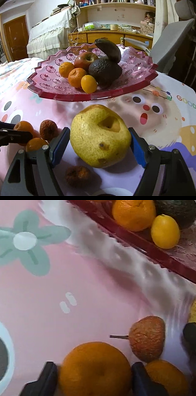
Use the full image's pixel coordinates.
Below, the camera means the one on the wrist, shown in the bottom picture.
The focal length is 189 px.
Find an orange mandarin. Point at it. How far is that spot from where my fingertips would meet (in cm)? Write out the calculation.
Where the fingertips would meet: pixel (91, 368), depth ≈ 13.1 cm
Orange mandarin: pixel (94, 376), depth ≈ 10.1 cm
Forward = object depth − fingertip depth = 10.1 − 13.1 = -3.0 cm
Right of the fingertips ≈ 0.2 cm
Down from the fingertips ≈ -0.3 cm
Total distance = √(forward² + right² + down²) = √((-3.0)² + 0.2² + (-0.3)²) = 3.0 cm
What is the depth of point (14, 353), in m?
0.122
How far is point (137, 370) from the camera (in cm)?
10.9
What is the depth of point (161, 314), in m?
0.168
